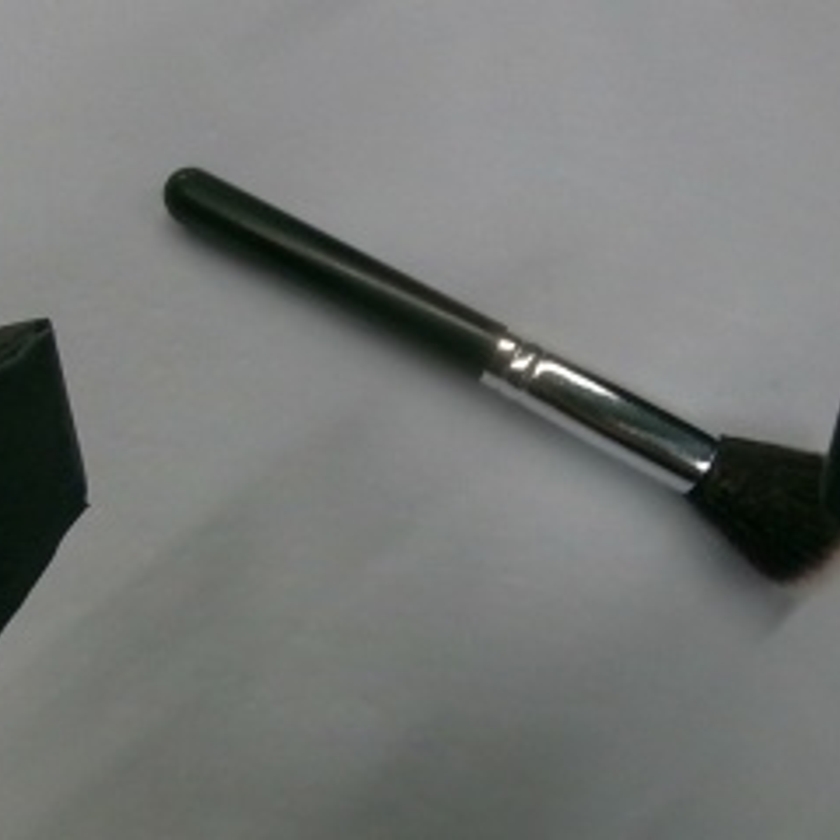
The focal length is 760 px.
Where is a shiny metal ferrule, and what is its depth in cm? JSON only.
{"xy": [561, 393], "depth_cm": 14.7}
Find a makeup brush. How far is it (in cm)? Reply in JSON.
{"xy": [747, 481], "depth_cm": 14.4}
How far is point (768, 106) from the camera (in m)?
0.171
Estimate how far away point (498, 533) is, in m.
0.150
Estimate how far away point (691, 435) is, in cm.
14.5
